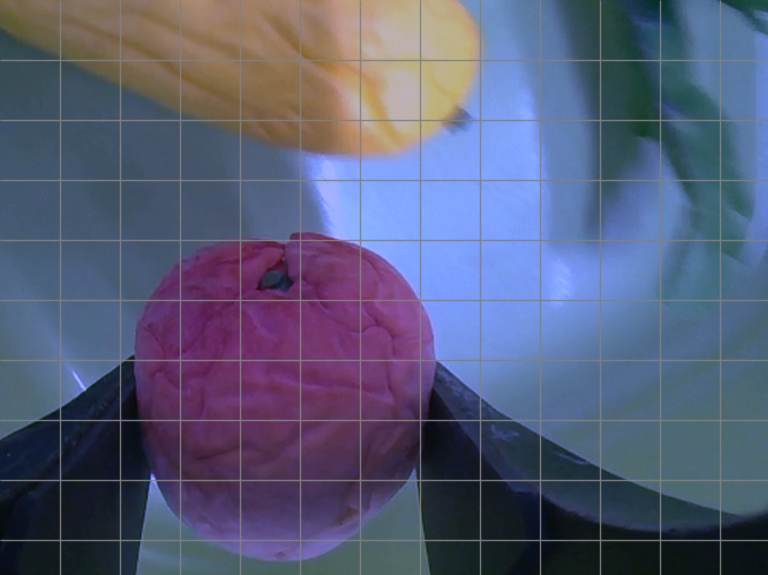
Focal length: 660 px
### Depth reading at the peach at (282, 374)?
105 millimetres

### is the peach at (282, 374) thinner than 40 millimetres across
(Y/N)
N

